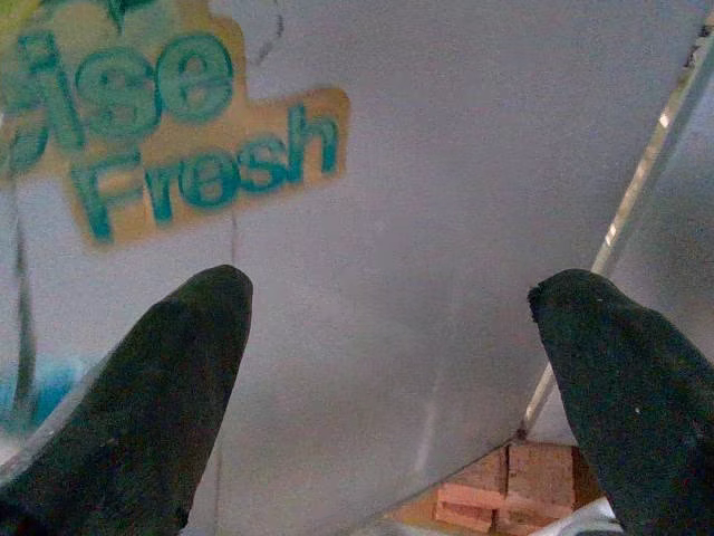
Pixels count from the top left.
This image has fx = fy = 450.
pixel 656,412 range from camera: 6.5 cm
direct distance pixel 199,429–pixel 151,455: 1.4 cm
distance camera to pixel 151,455: 6.0 cm
pixel 156,491 z-depth: 6.3 cm
pixel 665,470 depth estimate: 6.4 cm
pixel 199,429 distance to camera: 7.4 cm
pixel 665,470 to pixel 656,412 dist: 0.8 cm
pixel 184,321 depth from viewpoint: 7.2 cm
